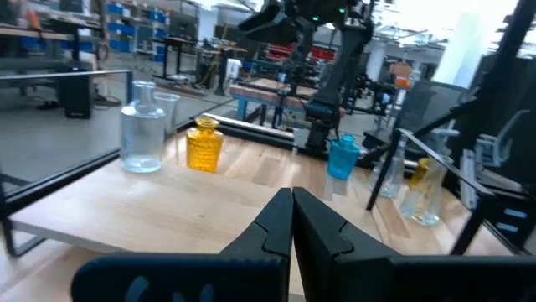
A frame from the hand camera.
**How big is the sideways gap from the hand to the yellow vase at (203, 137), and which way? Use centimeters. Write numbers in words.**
left: fourteen centimetres

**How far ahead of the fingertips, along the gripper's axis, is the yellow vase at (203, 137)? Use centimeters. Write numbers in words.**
forty centimetres

